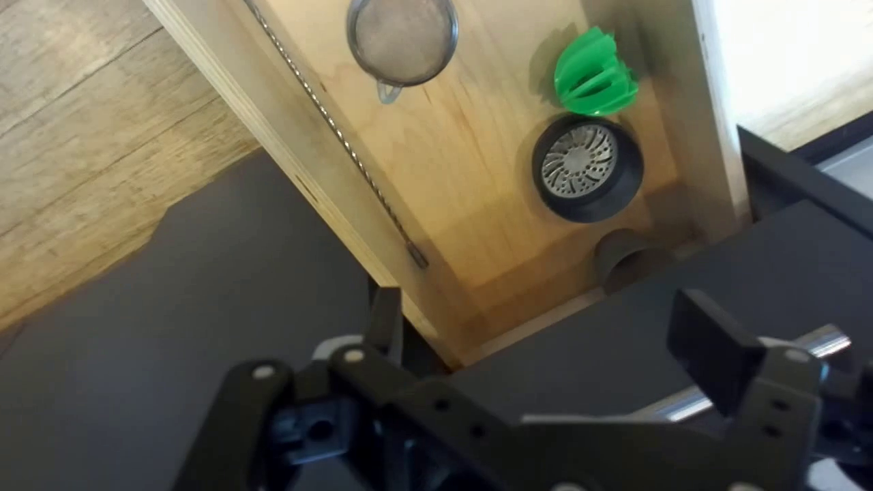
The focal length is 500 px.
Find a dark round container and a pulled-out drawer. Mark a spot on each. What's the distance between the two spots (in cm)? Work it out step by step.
Dark round container: at (625, 182), depth: about 42.4 cm
Pulled-out drawer: at (464, 178), depth: about 42.5 cm
Gap across the image: about 13.7 cm
Depth gap = 42.5 - 42.4 = 0.1 cm
Straight-line distance = sqrt(gap across the image^2 + depth gap^2) = sqrt(13.7^2 + 0.1^2) = 13.7 cm
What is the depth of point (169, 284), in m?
0.674
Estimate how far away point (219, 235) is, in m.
0.717
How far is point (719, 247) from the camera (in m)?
0.357
